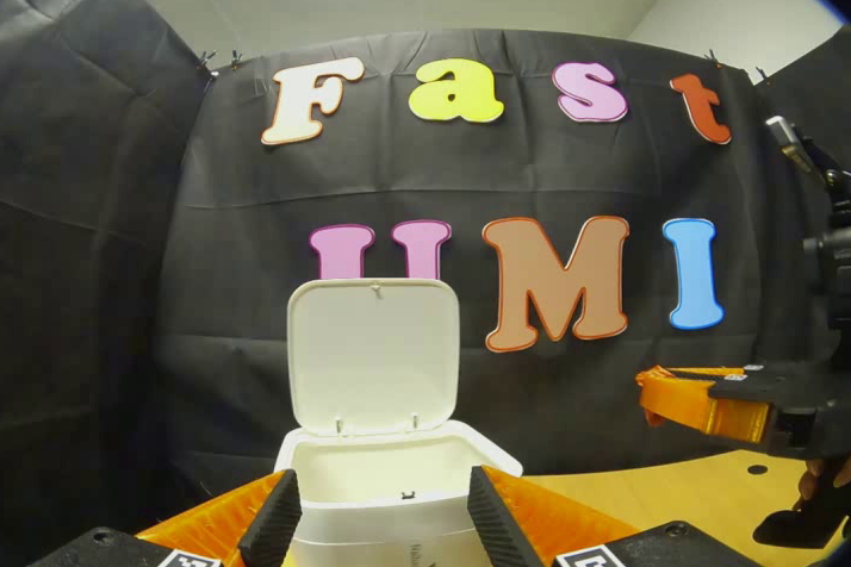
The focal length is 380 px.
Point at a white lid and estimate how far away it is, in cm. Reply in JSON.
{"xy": [371, 325], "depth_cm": 40.6}
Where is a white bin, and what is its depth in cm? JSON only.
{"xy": [392, 387], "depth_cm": 41.3}
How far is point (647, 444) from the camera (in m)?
0.655
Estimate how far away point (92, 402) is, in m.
0.534
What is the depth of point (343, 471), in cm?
39.4
